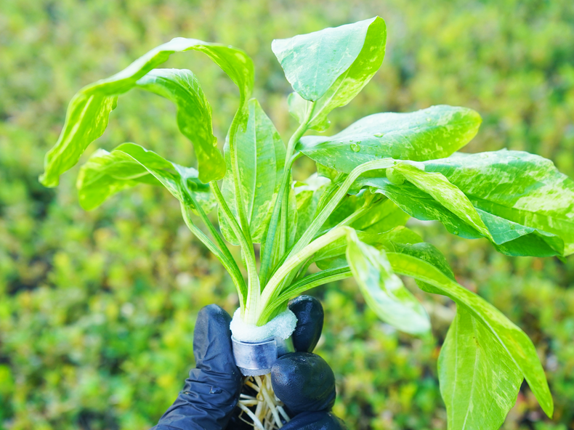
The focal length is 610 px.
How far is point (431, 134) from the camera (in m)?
0.228
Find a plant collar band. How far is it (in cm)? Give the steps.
Location: (261, 342)
Endpoints: (235, 359), (296, 320)
Size in the image = sqrt((296 - 235)^2 + (359 - 320)^2) = 72 px
True size: about 2.8 cm
Depth = focal length * true size / size in the image = 610 * 2.8 / 72 = 23.7 cm
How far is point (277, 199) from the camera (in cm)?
23.2
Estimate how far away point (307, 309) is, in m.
0.274
